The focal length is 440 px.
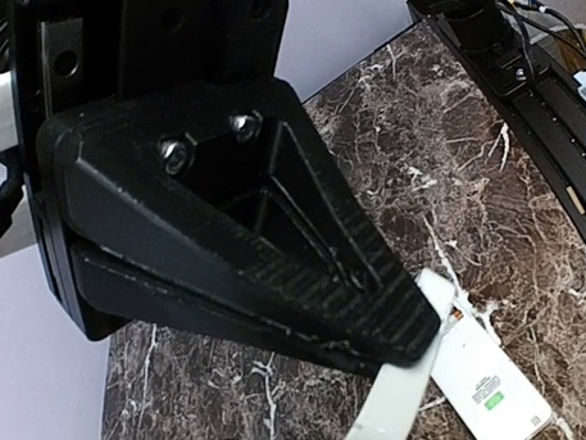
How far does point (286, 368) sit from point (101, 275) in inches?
14.65

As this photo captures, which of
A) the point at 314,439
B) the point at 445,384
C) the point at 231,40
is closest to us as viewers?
the point at 231,40

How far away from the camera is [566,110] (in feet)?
1.156

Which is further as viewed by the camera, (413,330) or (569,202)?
(569,202)

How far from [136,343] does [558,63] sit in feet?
2.272

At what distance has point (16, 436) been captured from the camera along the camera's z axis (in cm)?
51.8

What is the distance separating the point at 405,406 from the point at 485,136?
1.295 feet

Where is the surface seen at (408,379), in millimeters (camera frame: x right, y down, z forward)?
(22, 30, 77)

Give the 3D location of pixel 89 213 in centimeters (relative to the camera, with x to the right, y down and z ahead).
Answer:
(-4.0, -0.1, 8.1)

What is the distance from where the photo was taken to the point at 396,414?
0.071 metres

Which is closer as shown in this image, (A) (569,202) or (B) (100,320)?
(B) (100,320)

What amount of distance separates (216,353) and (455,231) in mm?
317

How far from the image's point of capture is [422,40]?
550 millimetres

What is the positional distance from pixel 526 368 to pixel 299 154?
0.906ft

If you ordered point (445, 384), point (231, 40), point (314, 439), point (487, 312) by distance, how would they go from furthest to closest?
point (314, 439) > point (487, 312) > point (445, 384) > point (231, 40)

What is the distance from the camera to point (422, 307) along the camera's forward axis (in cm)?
8.6

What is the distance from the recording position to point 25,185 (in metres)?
0.101

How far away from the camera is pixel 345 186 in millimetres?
101

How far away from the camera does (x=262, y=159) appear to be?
0.109 metres

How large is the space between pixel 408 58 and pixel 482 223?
0.946 ft

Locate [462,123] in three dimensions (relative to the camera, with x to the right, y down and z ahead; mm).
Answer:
(179, -102, 435)

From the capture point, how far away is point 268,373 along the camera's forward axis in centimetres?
44.6

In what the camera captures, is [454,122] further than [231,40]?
Yes
